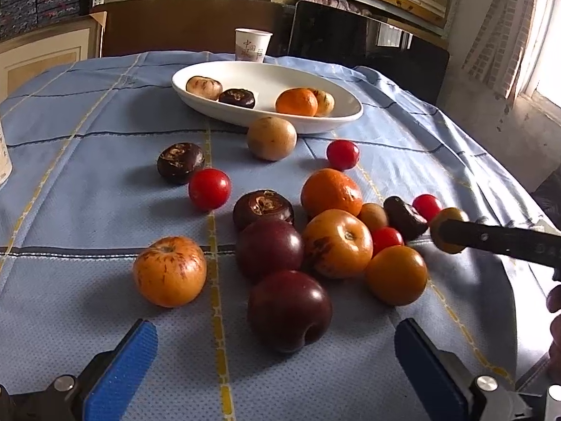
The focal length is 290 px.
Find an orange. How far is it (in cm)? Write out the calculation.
Pixel: (328, 188)
Edge pixels: (300, 193), (360, 191)
Apparent size = √((360 - 300)² + (193 - 191)²) = 60 px
Physical size ≈ 4.5 cm
Depth = focal length · physical size / apparent size = 290 · 4.5 / 60 = 21.8 cm
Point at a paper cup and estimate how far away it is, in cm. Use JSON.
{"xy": [251, 44], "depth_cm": 46.6}
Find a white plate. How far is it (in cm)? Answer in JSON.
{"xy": [265, 80], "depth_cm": 43.5}
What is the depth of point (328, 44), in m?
1.14
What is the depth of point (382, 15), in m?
1.18
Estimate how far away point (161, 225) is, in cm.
19.2
